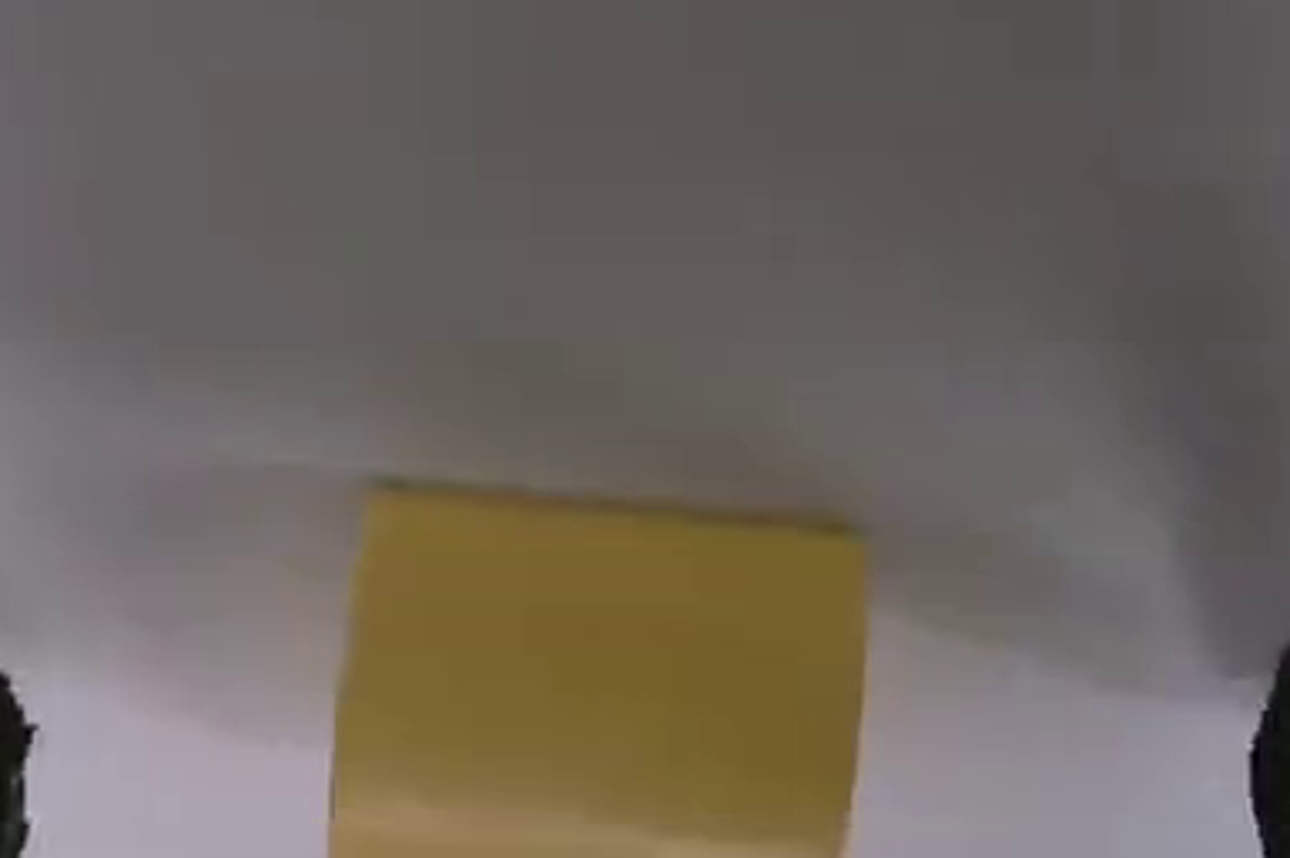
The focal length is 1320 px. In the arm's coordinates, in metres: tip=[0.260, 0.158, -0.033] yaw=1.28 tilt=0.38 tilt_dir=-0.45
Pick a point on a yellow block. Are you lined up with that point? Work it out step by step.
Yellow block: at (604, 702)
Spot straight below the gripper: (649, 732)
Gap right in the picture ≈ -0.002 m
Gap up in the picture ≈ 0.016 m
Picture right, in the arm's axes = (cos(yaw), sin(yaw)) = (cos(1.28), sin(1.28)) = (0.287, 0.958)
Picture up, in the arm's axes = (-sin(yaw), cos(yaw)) = (-0.958, 0.287)
Move = gap right * picture right + gap up * picture up = -0.002 * (0.287, 0.958) + 0.016 * (-0.958, 0.287) = (-0.016, 0.003) m
Target = tip + move = (0.260, 0.158) + (-0.016, 0.003) = (0.244, 0.161) m
Length of the move = sqrt((-0.016)^2 + 0.003^2) = 0.016 m
Lined up (within 0.02 m)? 0.016 < 0.02, so yes
